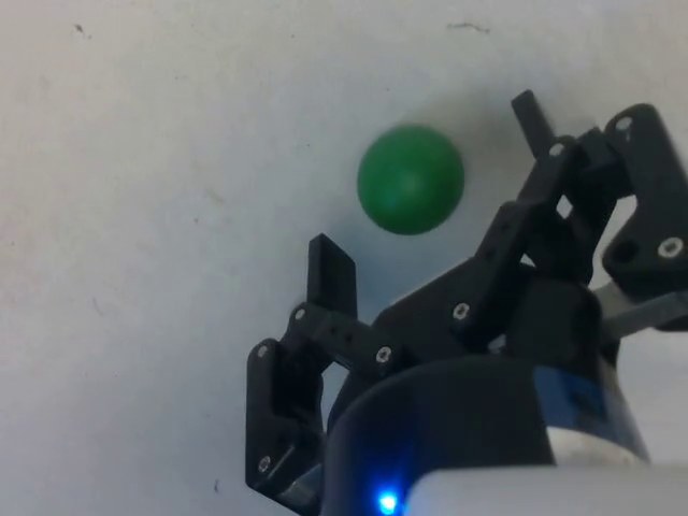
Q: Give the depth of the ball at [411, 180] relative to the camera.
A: 25.1 centimetres.
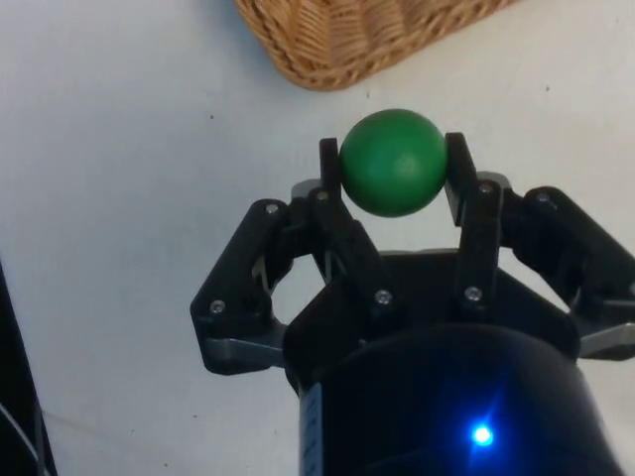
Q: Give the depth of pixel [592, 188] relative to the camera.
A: 47.4 centimetres.
